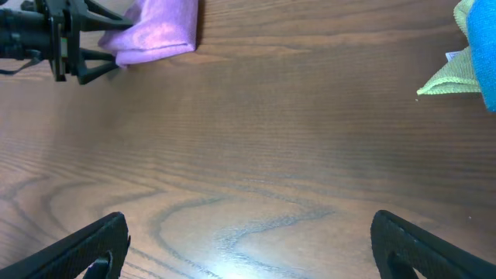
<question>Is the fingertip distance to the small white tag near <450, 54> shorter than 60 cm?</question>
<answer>Yep</answer>
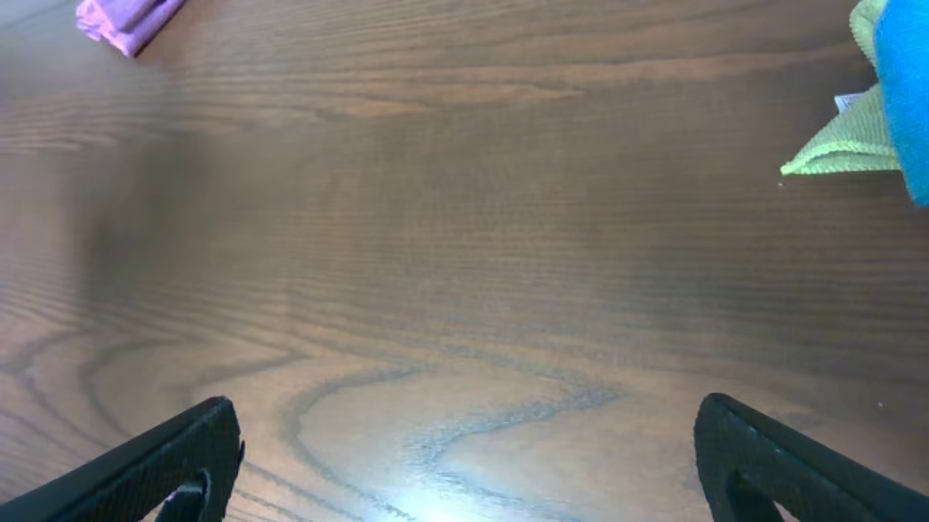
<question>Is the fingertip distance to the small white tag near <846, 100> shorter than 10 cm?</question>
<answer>Nope</answer>
